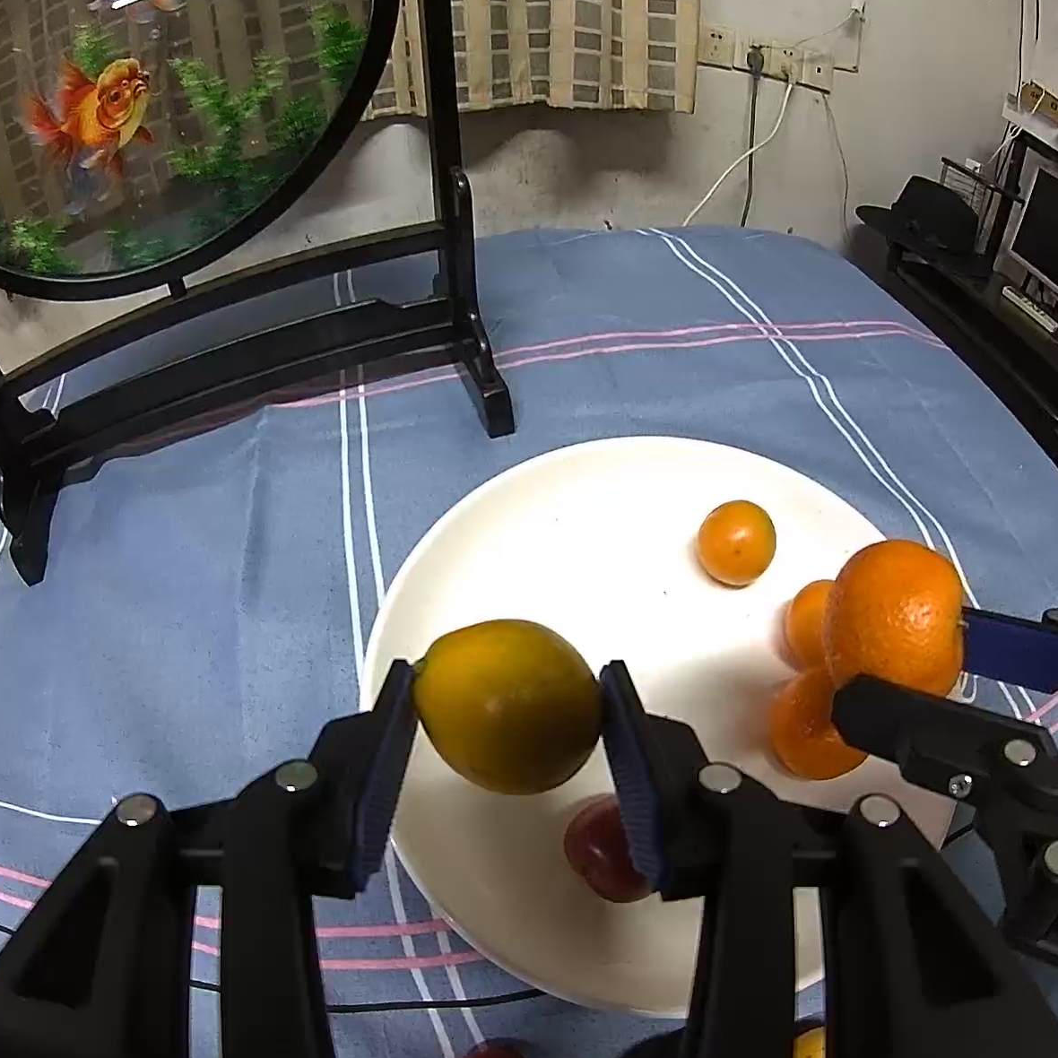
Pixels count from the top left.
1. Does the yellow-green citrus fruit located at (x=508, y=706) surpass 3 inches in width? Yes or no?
No.
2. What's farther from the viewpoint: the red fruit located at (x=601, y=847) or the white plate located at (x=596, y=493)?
The white plate.
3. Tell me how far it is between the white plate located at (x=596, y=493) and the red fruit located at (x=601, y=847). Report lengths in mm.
~165 millimetres.
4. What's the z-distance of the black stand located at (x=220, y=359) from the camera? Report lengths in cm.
~30.5 centimetres.
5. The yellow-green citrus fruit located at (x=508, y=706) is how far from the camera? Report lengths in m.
~0.102 metres.
